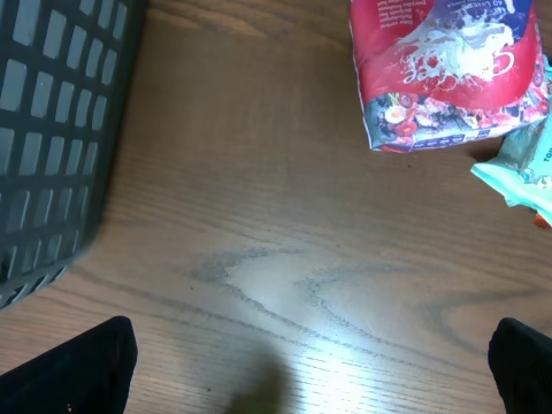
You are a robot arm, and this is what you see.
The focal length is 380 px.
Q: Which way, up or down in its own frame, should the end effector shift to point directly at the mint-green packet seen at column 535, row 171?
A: down
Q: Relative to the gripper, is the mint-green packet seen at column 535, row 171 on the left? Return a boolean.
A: false
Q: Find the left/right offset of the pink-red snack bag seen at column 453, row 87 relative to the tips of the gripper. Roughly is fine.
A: right: 10 cm
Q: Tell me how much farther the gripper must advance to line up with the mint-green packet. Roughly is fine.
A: 19 cm
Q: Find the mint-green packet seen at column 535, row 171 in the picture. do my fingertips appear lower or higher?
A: lower
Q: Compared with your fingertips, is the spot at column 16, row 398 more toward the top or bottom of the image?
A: bottom
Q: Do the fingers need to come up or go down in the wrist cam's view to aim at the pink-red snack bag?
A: up
